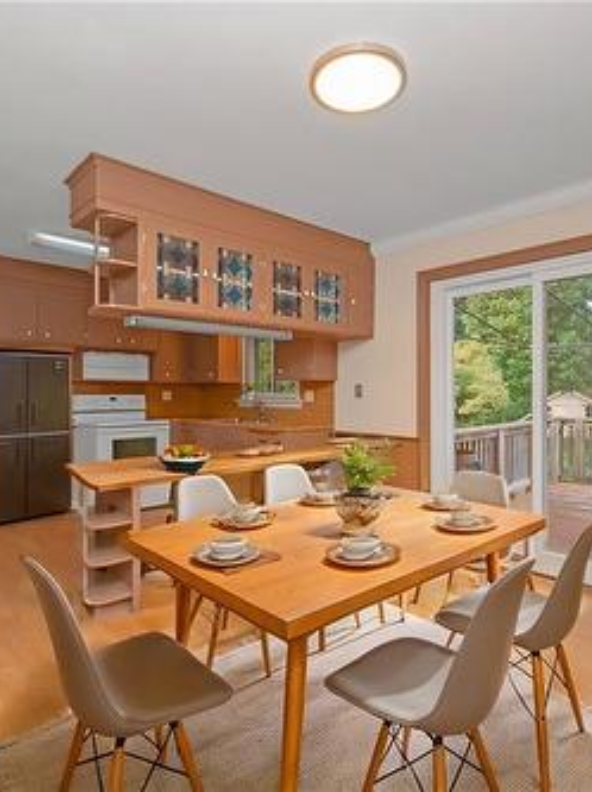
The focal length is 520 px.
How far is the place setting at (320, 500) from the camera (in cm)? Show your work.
Opposite edges: (298, 500), (338, 498)
True size ≈ 19.6 cm
Size in pixels = √((338 − 298)² + (500 − 498)²) = 40 px
Distance from the camera = focal length × true size / size in pixels = 520 × 19.6 / 40 = 254.8 cm
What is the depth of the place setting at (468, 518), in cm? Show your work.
Opposite edges: (435, 523), (495, 523)
True size ≈ 24.3 cm
Size in pixels = 495 − 435 = 60 px
Distance from the camera = focal length × true size / size in pixels = 520 × 24.3 / 60 = 210.6 cm
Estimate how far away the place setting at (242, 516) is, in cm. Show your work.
Opposite edges: (211, 519), (273, 515)
True size ≈ 26.0 cm
Size in pixels = √((273 − 211)² + (519 − 515)²) = 62 px
Distance from the camera = focal length × true size / size in pixels = 520 × 26.0 / 62 = 218.1 cm
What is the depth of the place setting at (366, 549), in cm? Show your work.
Opposite edges: (326, 552), (399, 552)
True size ≈ 24.4 cm
Size in pixels = 399 − 326 = 73 px
Distance from the camera = focal length × true size / size in pixels = 520 × 24.4 / 73 = 173.8 cm
